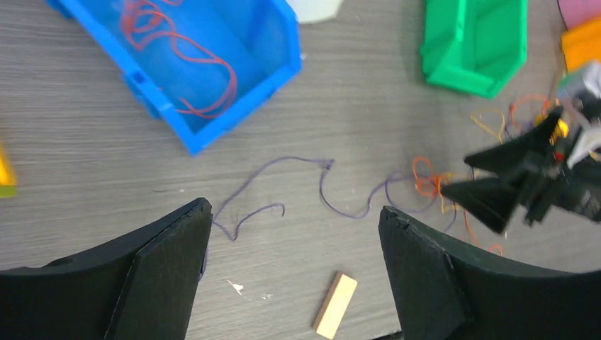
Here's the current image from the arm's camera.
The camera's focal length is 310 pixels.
Operator: Depth order question: does the surface at (375, 47) come after the surface at (3, 173) going away from the camera? Reply YES or NO.
Robot: YES.
Operator: Give me the depth of the surface at (100, 297). I need it in mm.
Robot: Around 65 millimetres.
Operator: How do the surface at (556, 148) and the surface at (414, 201) compare, which is closer to the camera?
Robot: The surface at (556, 148).
Operator: Tell me how far into the scene the surface at (397, 318) sits, measured from the camera. I need it in mm.
Robot: Around 413 millimetres.
Operator: how far away is the surface at (3, 173) from the surface at (556, 148)
I need it in mm.
Robot: Around 504 millimetres.
